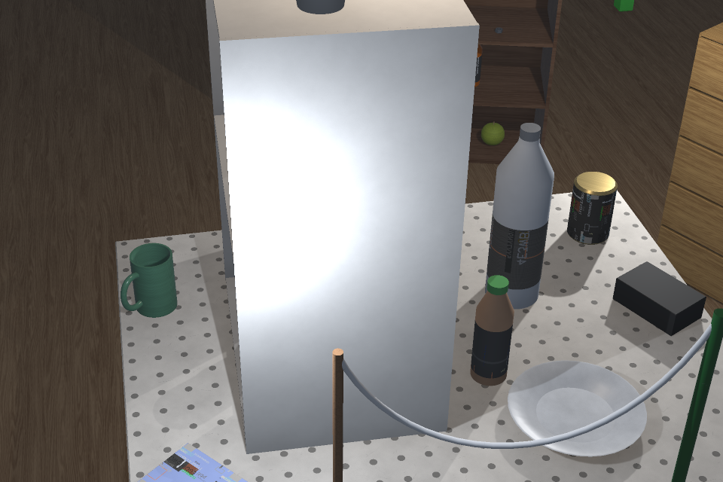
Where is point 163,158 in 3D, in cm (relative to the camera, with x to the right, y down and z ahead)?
(-63.3, -26.3, 356.2)

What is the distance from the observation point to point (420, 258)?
4.578 feet

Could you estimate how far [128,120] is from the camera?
3.759 meters

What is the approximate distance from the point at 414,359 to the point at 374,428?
0.131m

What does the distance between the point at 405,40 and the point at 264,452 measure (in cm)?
63.1

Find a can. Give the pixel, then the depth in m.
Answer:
(592, 208), 1.911 m

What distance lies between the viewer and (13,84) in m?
3.961

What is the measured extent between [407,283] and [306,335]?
0.479 ft

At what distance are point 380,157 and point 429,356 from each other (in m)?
0.324

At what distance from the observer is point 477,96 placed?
347.2 centimetres

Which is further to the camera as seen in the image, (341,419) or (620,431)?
(620,431)

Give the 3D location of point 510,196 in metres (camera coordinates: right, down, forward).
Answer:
(0.226, -0.067, 1.692)

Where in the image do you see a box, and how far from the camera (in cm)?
[659,298], 176.4 cm

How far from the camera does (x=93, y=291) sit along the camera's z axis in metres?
2.994

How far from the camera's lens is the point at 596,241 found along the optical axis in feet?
6.399

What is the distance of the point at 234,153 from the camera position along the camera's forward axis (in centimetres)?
126.3

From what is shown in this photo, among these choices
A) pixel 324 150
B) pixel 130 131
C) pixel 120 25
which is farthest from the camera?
pixel 120 25

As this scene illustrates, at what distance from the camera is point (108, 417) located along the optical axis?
2606mm

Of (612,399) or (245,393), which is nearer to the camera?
(245,393)
